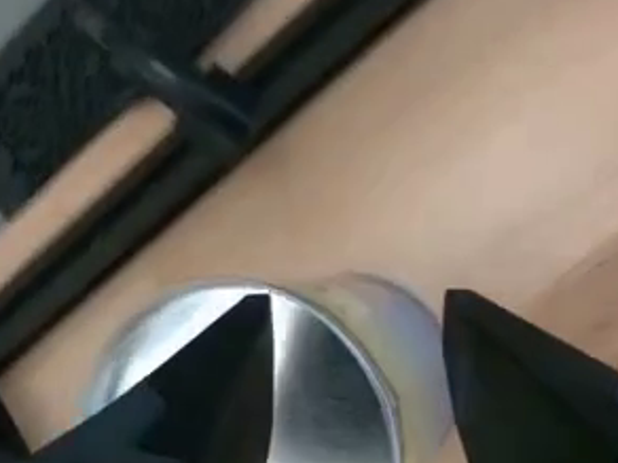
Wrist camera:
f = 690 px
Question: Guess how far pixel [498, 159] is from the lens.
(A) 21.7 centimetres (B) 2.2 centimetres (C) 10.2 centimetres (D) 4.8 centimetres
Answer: A

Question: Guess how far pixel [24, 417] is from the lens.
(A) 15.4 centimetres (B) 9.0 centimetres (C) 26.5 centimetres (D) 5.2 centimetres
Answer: C

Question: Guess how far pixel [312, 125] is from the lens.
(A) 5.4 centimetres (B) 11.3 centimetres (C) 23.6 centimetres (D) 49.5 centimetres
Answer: C

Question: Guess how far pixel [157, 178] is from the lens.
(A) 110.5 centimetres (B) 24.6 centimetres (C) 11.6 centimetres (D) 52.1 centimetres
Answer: B

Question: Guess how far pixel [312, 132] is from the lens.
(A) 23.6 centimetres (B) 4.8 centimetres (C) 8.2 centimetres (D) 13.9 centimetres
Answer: A

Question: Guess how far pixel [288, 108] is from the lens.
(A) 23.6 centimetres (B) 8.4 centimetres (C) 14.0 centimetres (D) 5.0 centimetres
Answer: A

